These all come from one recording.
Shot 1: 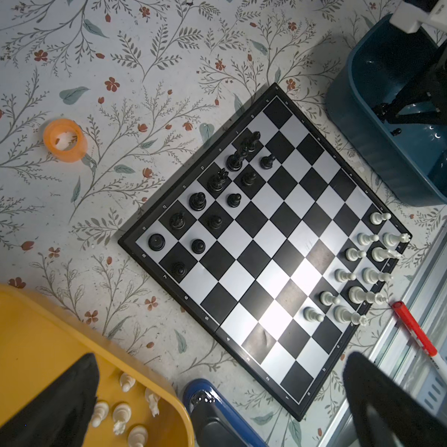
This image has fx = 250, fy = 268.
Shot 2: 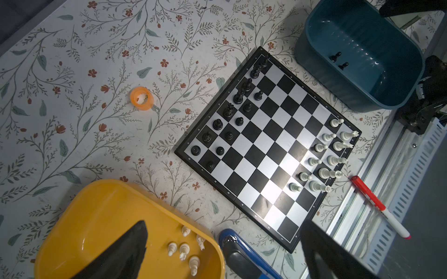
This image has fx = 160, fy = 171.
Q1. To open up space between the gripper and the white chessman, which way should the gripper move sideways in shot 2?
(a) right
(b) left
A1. b

